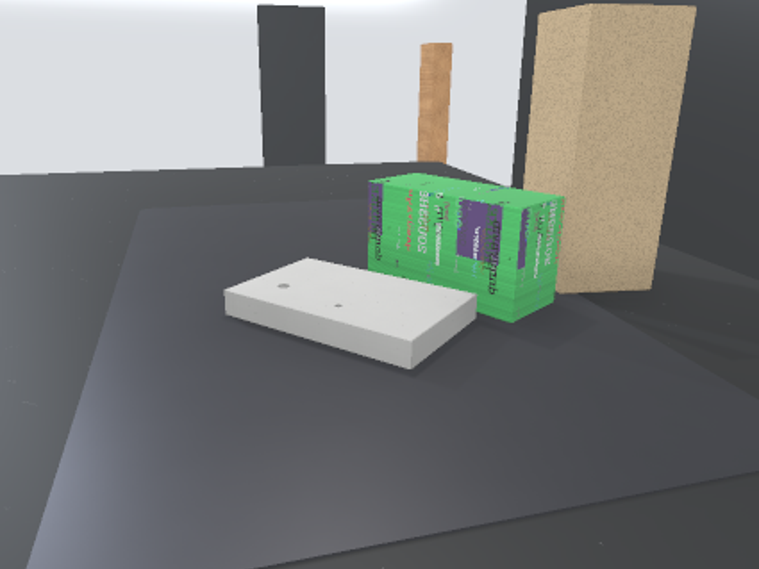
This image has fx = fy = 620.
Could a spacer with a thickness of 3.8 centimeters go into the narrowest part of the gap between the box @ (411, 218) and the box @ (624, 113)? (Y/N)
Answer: N
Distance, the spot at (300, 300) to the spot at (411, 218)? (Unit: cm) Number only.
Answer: 11.1
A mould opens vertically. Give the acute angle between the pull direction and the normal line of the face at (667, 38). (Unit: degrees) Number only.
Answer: 90
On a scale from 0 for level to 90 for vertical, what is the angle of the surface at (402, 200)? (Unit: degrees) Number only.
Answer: 90
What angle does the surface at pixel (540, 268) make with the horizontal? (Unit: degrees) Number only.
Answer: 90
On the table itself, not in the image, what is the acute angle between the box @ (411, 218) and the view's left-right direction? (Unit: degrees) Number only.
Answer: 43
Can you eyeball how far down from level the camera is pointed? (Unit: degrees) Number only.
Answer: 20
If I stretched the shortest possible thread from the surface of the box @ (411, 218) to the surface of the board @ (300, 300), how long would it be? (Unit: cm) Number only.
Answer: 1.0
